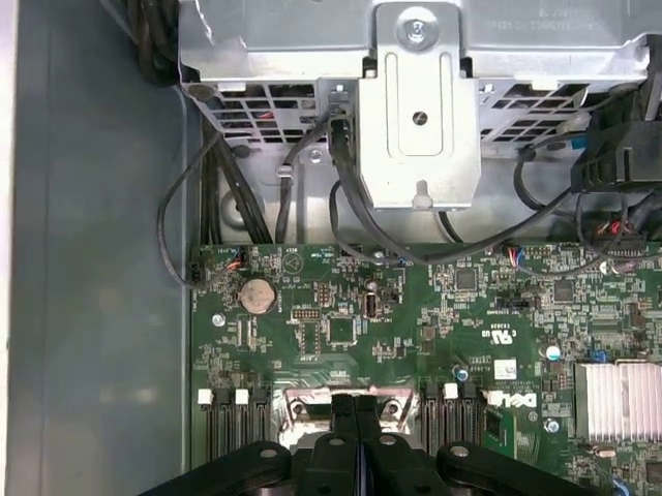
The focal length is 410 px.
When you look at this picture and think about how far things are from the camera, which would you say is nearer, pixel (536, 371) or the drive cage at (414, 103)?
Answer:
Between pixel (536, 371) and the drive cage at (414, 103), the one more in the foreground is the drive cage at (414, 103).
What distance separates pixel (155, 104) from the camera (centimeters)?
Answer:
The distance from the camera to pixel (155, 104) is 20.0 centimeters.
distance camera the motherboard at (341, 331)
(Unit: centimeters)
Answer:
The range from the camera to the motherboard at (341, 331) is 24.1 centimeters.
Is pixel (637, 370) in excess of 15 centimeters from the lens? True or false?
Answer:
true
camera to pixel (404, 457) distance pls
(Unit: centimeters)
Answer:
The distance from the camera to pixel (404, 457) is 10.0 centimeters.
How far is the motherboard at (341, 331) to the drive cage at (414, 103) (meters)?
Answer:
A straight line from the motherboard at (341, 331) to the drive cage at (414, 103) would be 0.134 meters long.
